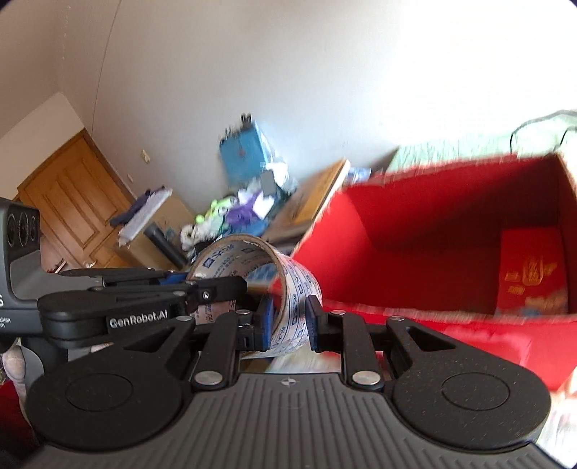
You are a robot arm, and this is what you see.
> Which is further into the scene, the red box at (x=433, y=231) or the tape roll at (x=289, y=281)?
The red box
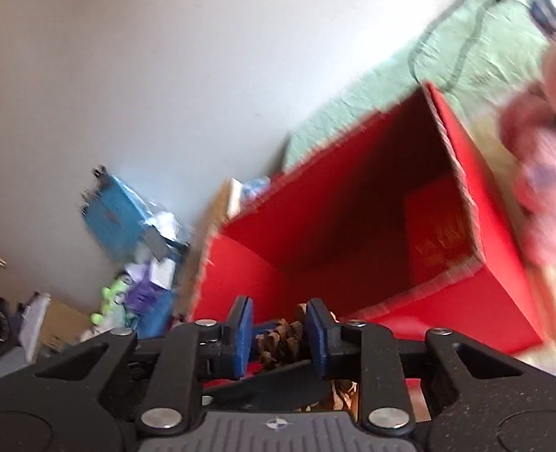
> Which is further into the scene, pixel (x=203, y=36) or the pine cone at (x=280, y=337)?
Pixel (x=203, y=36)
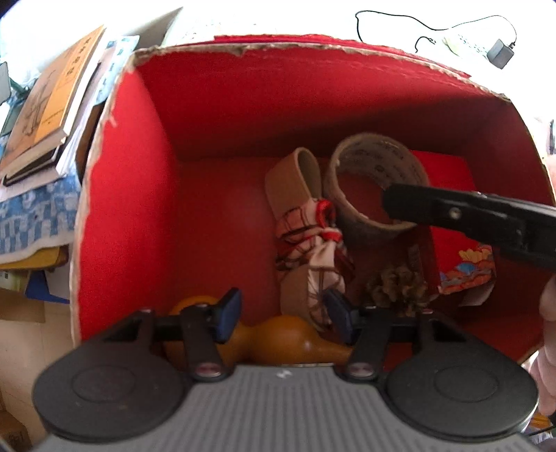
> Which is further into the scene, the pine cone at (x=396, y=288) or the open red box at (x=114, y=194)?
The pine cone
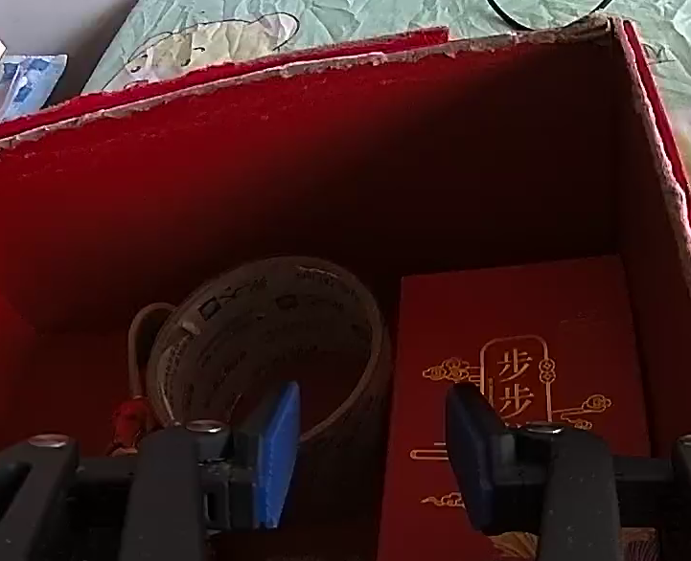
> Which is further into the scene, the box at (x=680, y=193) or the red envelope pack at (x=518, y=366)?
The red envelope pack
